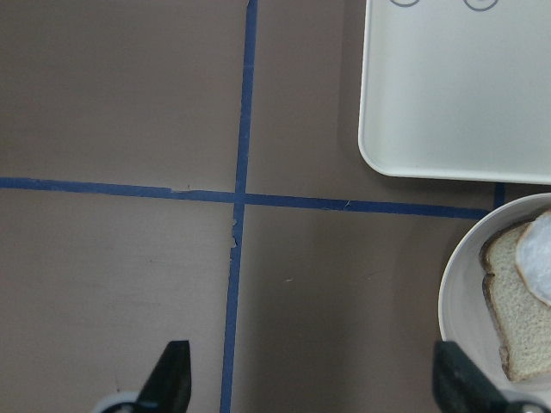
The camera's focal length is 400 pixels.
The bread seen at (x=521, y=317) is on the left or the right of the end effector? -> right
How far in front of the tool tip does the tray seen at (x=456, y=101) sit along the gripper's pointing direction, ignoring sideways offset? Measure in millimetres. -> around 221 millimetres
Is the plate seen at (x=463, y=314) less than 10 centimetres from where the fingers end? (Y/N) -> N
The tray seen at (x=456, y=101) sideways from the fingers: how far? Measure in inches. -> 5.9 inches right
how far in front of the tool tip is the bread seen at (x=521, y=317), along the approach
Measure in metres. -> around 0.190 metres
